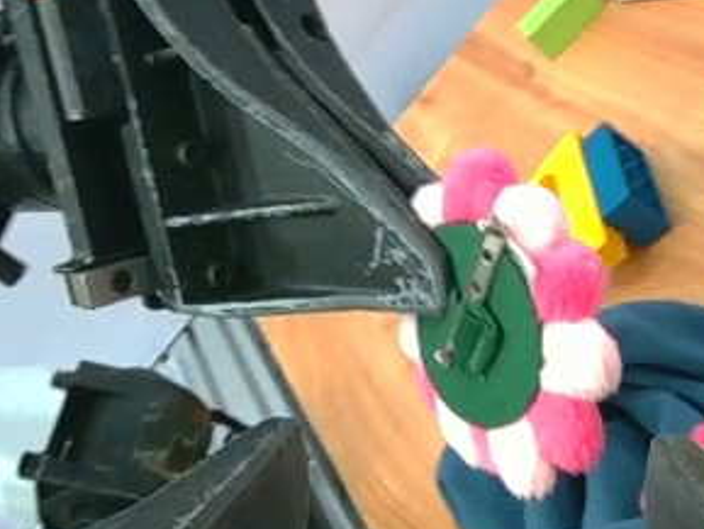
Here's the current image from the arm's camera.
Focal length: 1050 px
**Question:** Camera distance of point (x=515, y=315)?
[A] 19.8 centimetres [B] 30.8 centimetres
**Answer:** [A] 19.8 centimetres

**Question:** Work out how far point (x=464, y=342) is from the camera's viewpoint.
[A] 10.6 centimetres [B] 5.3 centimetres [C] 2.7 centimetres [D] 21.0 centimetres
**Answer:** [D] 21.0 centimetres

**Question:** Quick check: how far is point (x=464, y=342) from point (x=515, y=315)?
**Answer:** 1.6 centimetres.

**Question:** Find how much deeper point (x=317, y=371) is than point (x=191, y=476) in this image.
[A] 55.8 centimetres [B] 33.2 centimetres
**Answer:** [A] 55.8 centimetres

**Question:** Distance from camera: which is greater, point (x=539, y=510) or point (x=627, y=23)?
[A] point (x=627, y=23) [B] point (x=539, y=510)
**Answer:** [A] point (x=627, y=23)

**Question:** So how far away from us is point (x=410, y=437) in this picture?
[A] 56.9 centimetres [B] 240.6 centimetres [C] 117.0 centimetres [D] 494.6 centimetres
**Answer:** [A] 56.9 centimetres

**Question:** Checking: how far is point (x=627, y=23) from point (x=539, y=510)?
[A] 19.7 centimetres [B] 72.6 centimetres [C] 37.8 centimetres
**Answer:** [C] 37.8 centimetres

